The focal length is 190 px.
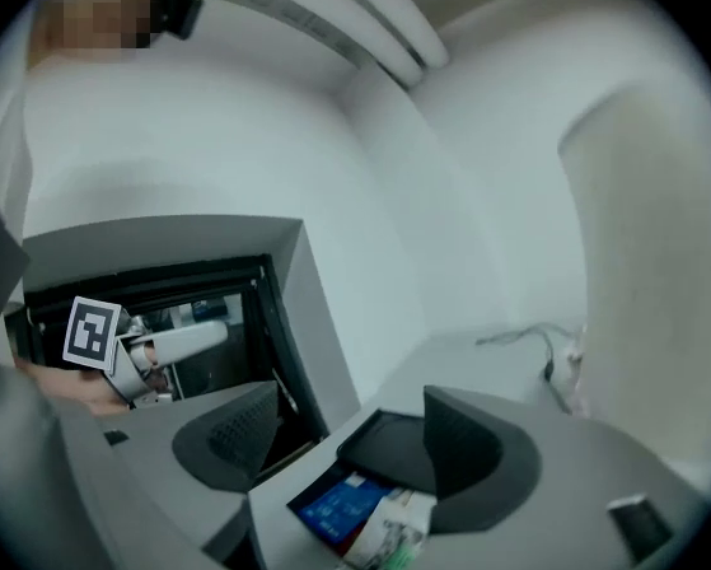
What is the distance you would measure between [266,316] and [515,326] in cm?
102.4

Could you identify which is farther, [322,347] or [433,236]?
[433,236]

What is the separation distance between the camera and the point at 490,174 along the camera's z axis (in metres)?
0.697

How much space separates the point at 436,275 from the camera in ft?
2.954

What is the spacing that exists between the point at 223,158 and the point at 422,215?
85.3cm

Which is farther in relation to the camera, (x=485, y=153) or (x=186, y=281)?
(x=485, y=153)

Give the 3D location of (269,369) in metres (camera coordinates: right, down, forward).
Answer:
(-0.407, 0.399, 0.804)

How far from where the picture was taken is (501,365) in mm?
454

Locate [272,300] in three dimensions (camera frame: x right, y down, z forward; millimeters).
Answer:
(-325, 61, 712)

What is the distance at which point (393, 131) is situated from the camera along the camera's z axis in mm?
916

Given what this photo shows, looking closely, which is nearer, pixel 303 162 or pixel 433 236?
pixel 303 162

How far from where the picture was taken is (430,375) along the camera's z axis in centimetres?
55.7

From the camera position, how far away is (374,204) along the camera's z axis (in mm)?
910

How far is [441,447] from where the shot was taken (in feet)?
0.203

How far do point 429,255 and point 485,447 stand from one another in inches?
37.35

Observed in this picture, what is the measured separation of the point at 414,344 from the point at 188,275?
0.916m

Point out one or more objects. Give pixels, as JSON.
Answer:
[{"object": "white-and-green packet", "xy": [393, 537]}, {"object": "blue packet", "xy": [341, 507]}]

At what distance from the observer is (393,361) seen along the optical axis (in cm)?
67.4
